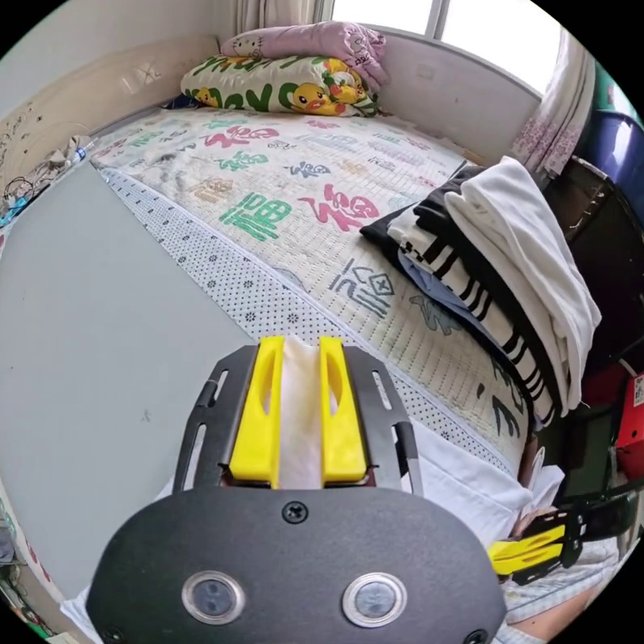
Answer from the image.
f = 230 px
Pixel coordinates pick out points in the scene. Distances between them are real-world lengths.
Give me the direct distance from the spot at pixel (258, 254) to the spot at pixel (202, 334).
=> Roughly 6.9 inches.
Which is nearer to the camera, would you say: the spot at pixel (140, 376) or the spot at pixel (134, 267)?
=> The spot at pixel (140, 376).
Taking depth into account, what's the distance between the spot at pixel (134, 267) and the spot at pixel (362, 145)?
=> Roughly 34.3 inches.
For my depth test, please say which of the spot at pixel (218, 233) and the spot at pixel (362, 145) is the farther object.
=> The spot at pixel (362, 145).
